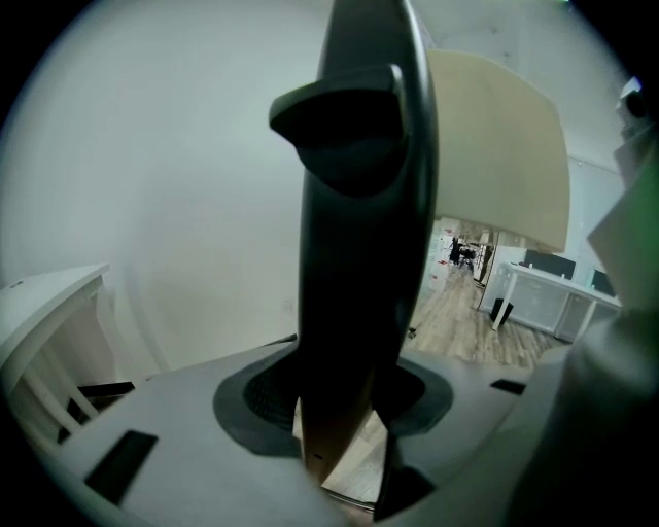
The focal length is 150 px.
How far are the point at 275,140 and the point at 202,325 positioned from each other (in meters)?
1.003

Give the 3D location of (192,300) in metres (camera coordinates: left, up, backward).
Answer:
(0.642, -0.172, -0.579)

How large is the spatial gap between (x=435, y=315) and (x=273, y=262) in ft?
6.137

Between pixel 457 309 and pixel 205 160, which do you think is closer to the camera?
pixel 205 160

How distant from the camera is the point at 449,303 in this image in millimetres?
1923

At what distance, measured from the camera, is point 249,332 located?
0.828m

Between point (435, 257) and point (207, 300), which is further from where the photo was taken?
point (435, 257)

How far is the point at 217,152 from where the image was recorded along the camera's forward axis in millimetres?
498

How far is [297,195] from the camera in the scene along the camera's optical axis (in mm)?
785

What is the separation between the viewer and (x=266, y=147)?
61.2 centimetres

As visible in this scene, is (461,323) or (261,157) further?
(461,323)

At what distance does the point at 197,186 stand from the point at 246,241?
328mm

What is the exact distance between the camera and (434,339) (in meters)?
1.205

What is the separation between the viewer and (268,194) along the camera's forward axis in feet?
2.251

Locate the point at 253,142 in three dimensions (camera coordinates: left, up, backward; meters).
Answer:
(0.349, 0.561, -0.570)

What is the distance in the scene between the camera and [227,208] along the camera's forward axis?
0.591m

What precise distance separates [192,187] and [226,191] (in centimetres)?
14.8
